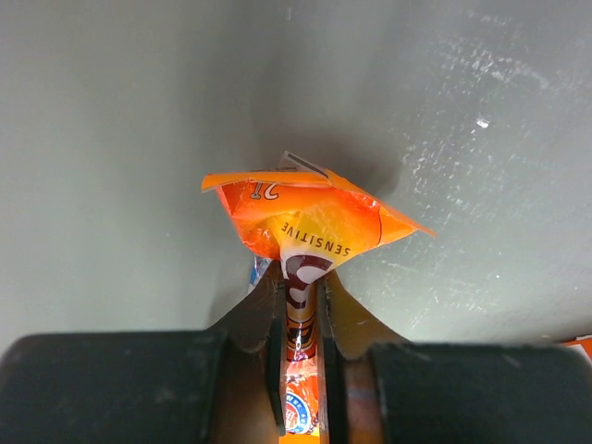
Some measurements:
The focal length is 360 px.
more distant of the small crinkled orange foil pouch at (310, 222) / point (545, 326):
Point (545, 326).
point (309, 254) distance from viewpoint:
109 mm.
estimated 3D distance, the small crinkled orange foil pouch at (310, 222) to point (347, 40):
53 mm.
